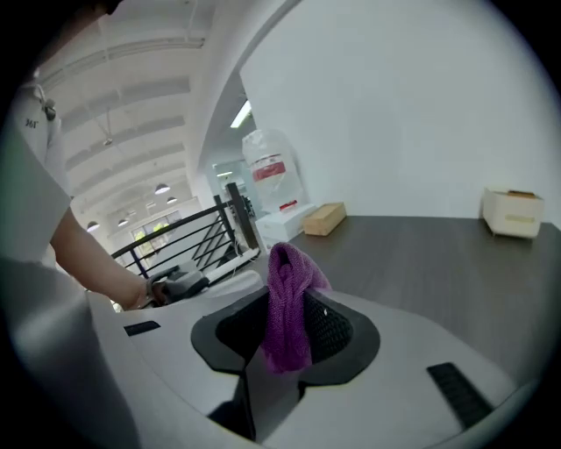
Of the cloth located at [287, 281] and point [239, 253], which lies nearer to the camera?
the cloth located at [287, 281]
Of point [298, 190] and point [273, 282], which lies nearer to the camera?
point [273, 282]
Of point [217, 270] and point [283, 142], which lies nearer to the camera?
point [283, 142]
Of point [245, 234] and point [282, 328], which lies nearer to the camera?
point [282, 328]
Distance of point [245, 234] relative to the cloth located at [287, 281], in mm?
about 2156 mm
